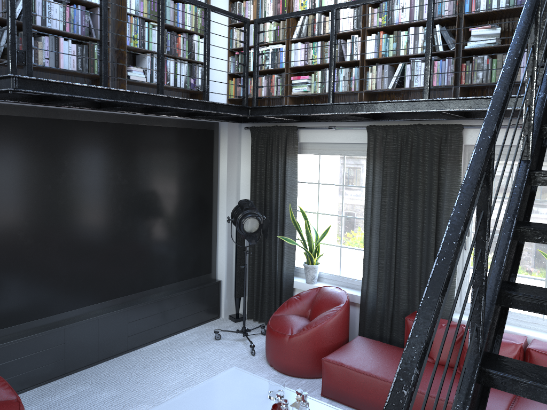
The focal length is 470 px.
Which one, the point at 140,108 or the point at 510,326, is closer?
the point at 510,326

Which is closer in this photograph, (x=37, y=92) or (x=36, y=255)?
(x=37, y=92)

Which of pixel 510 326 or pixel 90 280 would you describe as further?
pixel 90 280

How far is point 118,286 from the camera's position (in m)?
4.79

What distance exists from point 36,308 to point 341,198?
3184mm

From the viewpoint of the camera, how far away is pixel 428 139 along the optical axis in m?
4.41

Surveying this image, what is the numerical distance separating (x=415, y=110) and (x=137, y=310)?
3.37 m

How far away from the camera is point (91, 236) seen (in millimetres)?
4510

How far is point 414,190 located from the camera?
4.52 meters

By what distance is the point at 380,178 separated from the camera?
472cm

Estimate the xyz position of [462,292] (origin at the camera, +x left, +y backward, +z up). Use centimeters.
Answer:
(-179, -448, -101)

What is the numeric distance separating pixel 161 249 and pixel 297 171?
179 centimetres

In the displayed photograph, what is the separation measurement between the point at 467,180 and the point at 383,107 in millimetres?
2742

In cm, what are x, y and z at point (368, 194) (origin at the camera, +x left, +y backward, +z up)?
(-96, -481, -9)

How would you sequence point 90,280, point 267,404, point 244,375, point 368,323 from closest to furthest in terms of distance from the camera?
1. point 267,404
2. point 244,375
3. point 90,280
4. point 368,323

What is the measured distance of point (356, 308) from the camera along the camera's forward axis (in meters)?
5.05

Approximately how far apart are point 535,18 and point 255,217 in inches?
134

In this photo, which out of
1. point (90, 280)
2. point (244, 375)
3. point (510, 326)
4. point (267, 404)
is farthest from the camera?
point (90, 280)

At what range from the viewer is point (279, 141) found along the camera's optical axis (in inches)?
215

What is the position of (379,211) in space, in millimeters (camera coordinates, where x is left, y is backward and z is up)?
(-1057, -4744, -252)

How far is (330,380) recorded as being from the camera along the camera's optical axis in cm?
400

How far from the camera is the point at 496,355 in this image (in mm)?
1366

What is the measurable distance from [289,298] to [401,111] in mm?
2429
